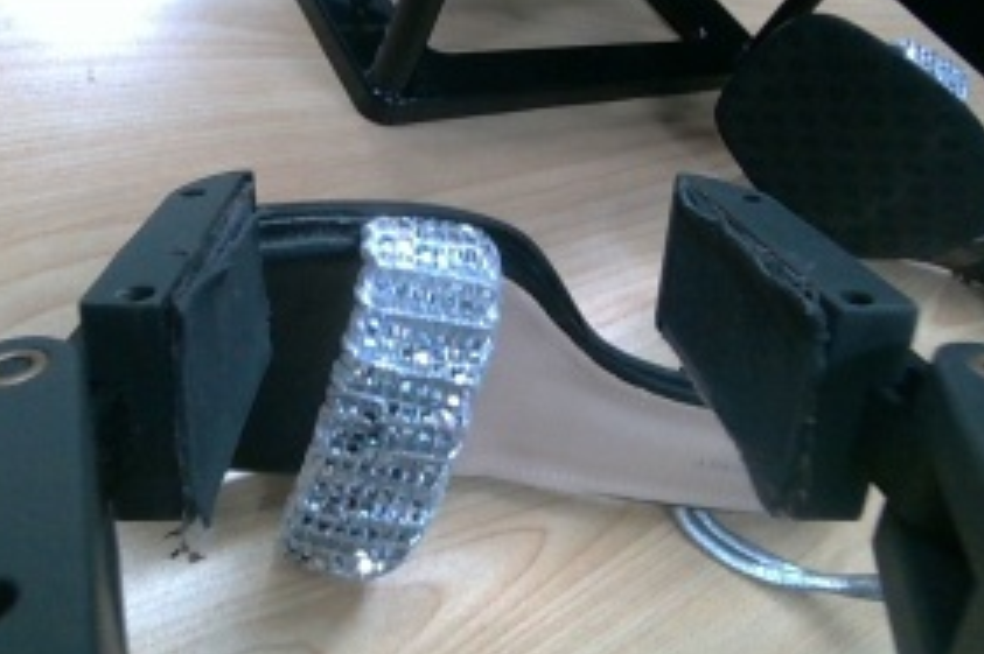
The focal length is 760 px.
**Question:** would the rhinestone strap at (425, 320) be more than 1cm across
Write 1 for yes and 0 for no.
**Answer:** 1

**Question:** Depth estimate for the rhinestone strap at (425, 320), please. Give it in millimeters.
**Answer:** 147mm.

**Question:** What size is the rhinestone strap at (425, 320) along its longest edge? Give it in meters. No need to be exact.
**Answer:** 0.08m.

